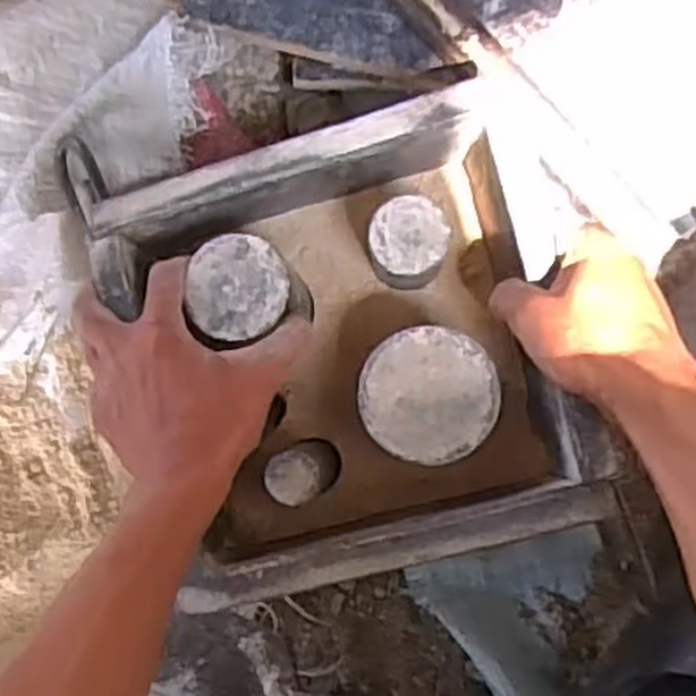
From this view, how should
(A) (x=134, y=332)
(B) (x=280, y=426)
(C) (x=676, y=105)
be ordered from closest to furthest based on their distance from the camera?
1. (A) (x=134, y=332)
2. (B) (x=280, y=426)
3. (C) (x=676, y=105)

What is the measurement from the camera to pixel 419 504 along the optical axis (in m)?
0.576

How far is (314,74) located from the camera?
1.997 feet

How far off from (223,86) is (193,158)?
70mm

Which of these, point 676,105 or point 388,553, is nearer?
point 388,553

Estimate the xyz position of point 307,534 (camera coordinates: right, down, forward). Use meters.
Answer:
(-0.026, 0.118, 0.567)

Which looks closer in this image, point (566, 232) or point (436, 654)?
point (566, 232)

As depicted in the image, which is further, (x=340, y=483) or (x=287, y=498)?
(x=340, y=483)

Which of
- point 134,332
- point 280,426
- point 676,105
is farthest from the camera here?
point 676,105

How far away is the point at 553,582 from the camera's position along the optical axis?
60.6 centimetres

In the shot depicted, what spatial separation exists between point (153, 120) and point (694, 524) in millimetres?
404

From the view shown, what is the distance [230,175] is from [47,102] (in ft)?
0.701

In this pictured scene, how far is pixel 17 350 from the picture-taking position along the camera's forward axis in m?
0.607

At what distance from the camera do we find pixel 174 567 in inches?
15.42

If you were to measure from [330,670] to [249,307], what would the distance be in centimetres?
26.9

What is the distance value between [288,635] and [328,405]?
0.165 m

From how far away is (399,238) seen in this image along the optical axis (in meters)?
0.504

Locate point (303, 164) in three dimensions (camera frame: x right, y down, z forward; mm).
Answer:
(-26, -98, 504)

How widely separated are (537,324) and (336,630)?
0.264 meters

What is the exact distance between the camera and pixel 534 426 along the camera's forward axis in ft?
1.876

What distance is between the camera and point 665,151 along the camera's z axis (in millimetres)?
623

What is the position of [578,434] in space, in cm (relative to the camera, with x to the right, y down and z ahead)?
(11.7, 4.6, 48.9)

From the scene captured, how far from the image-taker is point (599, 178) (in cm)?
59.6
